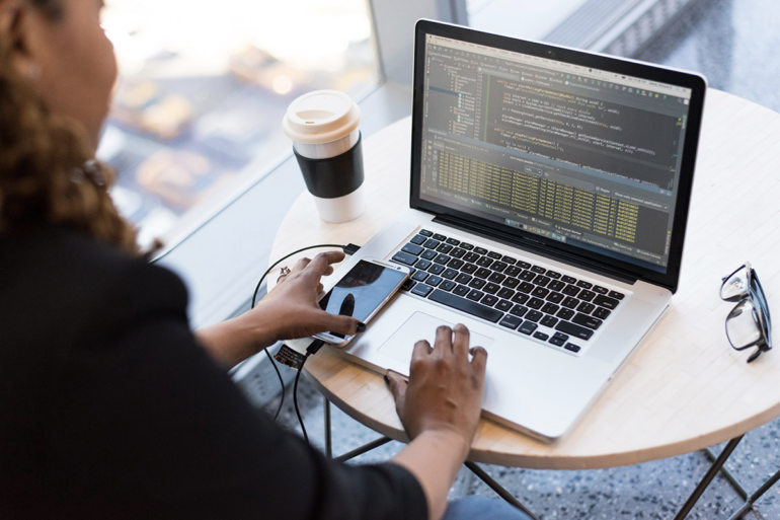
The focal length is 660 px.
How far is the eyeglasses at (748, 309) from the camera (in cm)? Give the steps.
Edge pixels: (737, 268), (753, 360)
Real size: about 12.5 cm
Size in the image = sqrt((753 - 737)^2 + (360 - 268)^2) = 93 px
Distance from the camera = focal length * real size / size in the image = 660 * 12.5 / 93 = 88.7 cm
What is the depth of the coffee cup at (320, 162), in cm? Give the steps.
Edge pixels: (321, 90), (329, 222)
Real size: about 22.4 cm
Size in the image = sqrt((329 - 321)^2 + (222 - 90)^2) = 132 px
Distance from the camera = focal length * real size / size in the image = 660 * 22.4 / 132 = 112.0 cm
